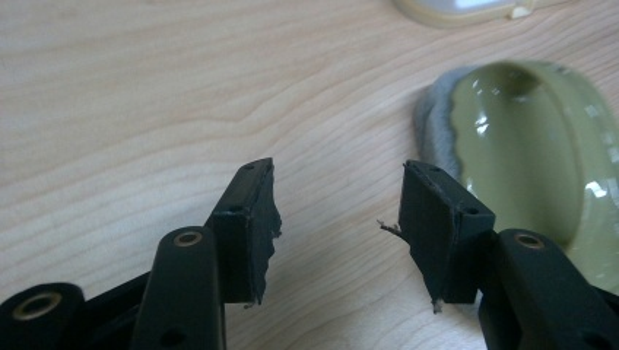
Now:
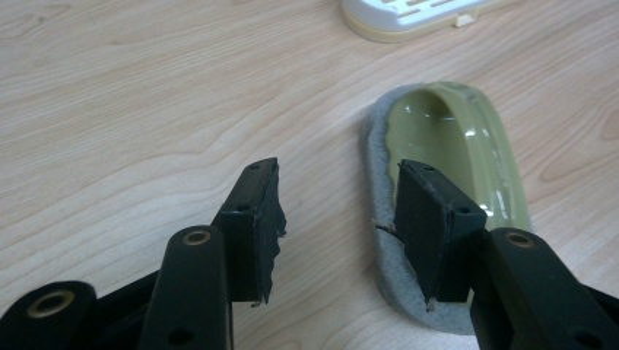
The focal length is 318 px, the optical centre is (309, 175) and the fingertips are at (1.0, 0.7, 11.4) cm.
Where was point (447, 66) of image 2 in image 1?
[503, 55]
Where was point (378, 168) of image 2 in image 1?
[443, 148]
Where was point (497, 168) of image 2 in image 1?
[609, 154]
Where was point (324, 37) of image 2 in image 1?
[373, 16]
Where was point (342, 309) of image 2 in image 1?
[396, 304]
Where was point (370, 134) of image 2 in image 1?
[431, 112]
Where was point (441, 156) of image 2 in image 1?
[517, 138]
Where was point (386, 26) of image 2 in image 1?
[441, 8]
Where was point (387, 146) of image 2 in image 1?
[453, 125]
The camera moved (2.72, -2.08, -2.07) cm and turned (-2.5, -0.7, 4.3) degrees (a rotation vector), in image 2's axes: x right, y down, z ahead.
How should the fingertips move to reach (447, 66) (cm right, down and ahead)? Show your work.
Match in image 1: (503, 55)
Lens distortion: small
Corrected for the turn = (503, 55) rotated by (2.5, 0.7, -4.3) degrees = (502, 23)
Shift in x = 502 - 447 = 55 px
Pixels from centre = 502 - 309 = 193 px
Depth = (focal length * move right - pixels from centre * move ahead) / shift = (318 * 2.72 - 193 * (-2.07)) / 55 = (864.96 - (-399.51)) / 55 = 1264.47 / 55 = 23.0 cm
Right of the camera = (x - centre x) * depth / focal length = (447 - 309) * 23.0 / 318 = 10.0 cm
Down from the camera = (y - centre y) * depth / focal length = (66 - 175) * 23.0 / 318 = -7.9 cm
From the fingertips = (right, down, depth) - fingertips = (10.0, -7.9, 23.0) - (1.0, 0.7, 11.4) = (9.0, -8.6, 11.6) cm
Between the fingers? no
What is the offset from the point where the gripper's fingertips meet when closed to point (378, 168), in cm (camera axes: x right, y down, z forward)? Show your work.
Match in image 1: (443, 148)
Lens distortion: small
Corrected for the turn = (443, 148) rotated by (2.5, 0.7, -4.3) degrees = (445, 124)
Shift in x = 445 - 378 = 67 px
Pixels from centre = 445 - 309 = 136 px
Depth = (focal length * move right - pixels from centre * move ahead) / shift = (318 * 2.72 - 136 * (-2.07)) / 67 = (864.96 - (-281.52)) / 67 = 1146.48 / 67 = 17.1 cm
Right of the camera = (x - centre x) * depth / focal length = (378 - 309) * 17.1 / 318 = 3.7 cm
Down from the camera = (y - centre y) * depth / focal length = (168 - 175) * 17.1 / 318 = -0.4 cm
From the fingertips = (right, down, depth) - fingertips = (3.7, -0.4, 17.1) - (1.0, 0.7, 11.4) = (2.7, -1.1, 5.7) cm
Between the fingers? no
